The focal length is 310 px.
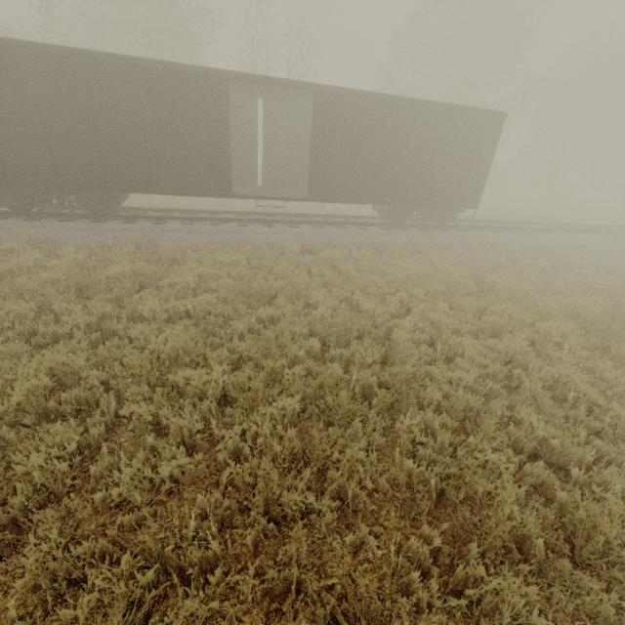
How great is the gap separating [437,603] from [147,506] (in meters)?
2.93

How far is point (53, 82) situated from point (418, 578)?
531 inches

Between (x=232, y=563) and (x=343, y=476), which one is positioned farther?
(x=343, y=476)

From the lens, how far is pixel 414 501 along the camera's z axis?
3.44 meters

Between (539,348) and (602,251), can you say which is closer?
(539,348)

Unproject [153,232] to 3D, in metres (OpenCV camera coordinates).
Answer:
(-5.61, -2.81, 11.05)

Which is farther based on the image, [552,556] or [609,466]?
[609,466]

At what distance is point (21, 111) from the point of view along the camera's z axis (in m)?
8.84

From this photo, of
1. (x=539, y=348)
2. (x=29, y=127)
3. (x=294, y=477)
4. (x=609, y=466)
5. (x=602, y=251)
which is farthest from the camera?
(x=602, y=251)

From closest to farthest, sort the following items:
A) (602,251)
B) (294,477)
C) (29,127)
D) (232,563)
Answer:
(232,563) < (294,477) < (29,127) < (602,251)

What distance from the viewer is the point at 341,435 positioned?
4.18 metres

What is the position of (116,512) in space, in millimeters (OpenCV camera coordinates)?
(-2072, 2113, 3307)

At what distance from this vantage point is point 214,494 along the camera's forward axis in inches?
124

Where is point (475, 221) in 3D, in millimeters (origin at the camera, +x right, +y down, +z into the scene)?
(8967, -5036, 17234)

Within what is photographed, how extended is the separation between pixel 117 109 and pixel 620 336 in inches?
584

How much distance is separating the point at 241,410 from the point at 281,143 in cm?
1308

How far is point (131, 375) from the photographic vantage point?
190 inches

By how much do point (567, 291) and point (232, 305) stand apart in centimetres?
973

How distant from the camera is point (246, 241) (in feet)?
36.9

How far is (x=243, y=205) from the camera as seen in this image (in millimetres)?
17062

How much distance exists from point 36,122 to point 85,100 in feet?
5.04

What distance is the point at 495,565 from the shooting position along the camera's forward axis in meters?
2.99

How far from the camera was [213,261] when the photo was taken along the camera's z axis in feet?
32.0
